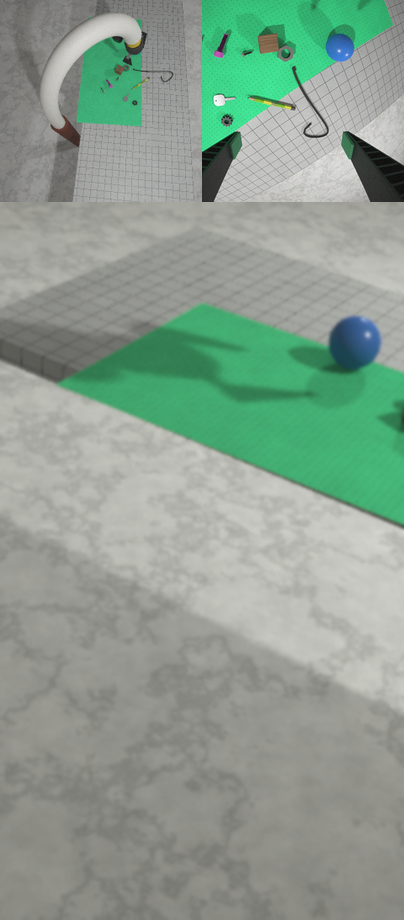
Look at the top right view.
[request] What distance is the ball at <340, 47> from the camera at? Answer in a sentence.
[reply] The distance between the lens and the ball at <340, 47> is 31.1 centimeters.
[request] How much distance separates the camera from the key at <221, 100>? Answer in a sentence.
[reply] The camera is separated from the key at <221, 100> by 32.4 centimeters.
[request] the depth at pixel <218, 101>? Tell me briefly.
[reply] Pixel <218, 101> sits 32.2 centimeters from the camera.
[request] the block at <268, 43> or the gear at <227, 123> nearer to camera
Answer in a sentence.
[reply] The nearer to the camera, of the block at <268, 43> and the gear at <227, 123>, is the block.
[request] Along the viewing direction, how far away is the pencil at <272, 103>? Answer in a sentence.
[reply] Along the camera's viewing axis, the pencil at <272, 103> is 36.3 centimeters out.
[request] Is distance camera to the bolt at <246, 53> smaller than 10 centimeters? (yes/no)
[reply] no
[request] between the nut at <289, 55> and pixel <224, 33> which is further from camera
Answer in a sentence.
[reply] For the nut at <289, 55> versus pixel <224, 33>, the deeper object is the nut at <289, 55>.
